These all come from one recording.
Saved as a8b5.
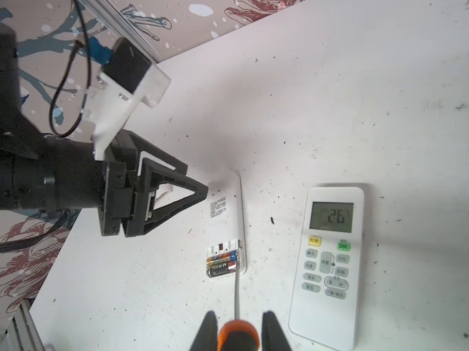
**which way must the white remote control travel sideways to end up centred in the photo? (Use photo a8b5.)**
left

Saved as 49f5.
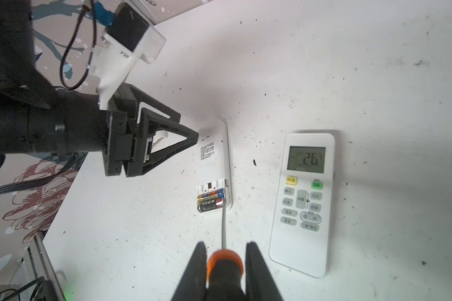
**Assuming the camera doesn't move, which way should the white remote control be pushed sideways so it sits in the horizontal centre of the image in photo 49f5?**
left

